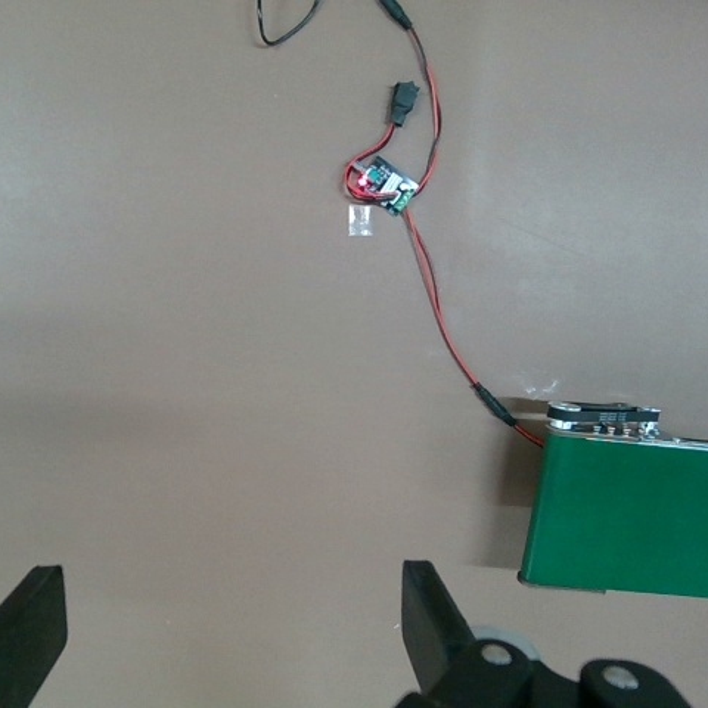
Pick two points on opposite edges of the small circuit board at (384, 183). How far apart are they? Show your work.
Real span: about 5.1 cm
Edges: (364, 167), (407, 201)
Span in pixels = sqrt((407 - 364)^2 + (201 - 167)^2) = 55 px
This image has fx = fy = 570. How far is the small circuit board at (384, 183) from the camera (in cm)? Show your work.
Depth = focal length * real span / span in pixels = 570 * 5.1 / 55 = 52.9 cm
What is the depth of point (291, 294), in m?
0.564
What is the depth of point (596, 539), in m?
0.540
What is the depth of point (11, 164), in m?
0.538
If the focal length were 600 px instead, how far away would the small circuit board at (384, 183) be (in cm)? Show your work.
Depth = focal length * real span / span in pixels = 600 * 5.1 / 55 = 55.6 cm
